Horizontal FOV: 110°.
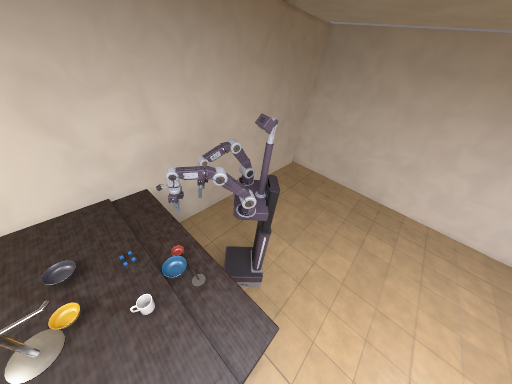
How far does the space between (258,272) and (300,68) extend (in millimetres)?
3257

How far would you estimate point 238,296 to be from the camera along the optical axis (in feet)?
4.011

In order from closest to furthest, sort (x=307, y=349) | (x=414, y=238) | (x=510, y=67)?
(x=307, y=349), (x=510, y=67), (x=414, y=238)

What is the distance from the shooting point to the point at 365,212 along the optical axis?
3480 millimetres

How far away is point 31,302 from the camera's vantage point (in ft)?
3.388

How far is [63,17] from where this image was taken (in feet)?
3.636

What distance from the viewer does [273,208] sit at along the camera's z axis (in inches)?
56.95

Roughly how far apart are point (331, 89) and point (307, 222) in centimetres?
264.1

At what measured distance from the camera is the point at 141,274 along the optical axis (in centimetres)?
122.7

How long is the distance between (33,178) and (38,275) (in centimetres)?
72.1

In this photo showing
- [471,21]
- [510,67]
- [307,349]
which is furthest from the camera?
[510,67]

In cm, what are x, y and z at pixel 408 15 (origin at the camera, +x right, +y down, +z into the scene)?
(167.7, -194.1, 199.3)

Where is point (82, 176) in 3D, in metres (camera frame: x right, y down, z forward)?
(-1.500, -0.134, 1.567)

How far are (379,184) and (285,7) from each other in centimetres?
332.0

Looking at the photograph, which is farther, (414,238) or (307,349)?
(414,238)

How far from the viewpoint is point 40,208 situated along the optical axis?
4.805 ft

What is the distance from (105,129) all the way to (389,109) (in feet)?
13.031

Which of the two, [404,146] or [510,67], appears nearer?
[510,67]

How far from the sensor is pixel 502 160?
250.6 cm

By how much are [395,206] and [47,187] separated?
4.945 meters

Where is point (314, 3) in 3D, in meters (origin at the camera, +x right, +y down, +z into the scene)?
(0.678, -2.186, 2.101)

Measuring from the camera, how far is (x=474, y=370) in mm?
1766
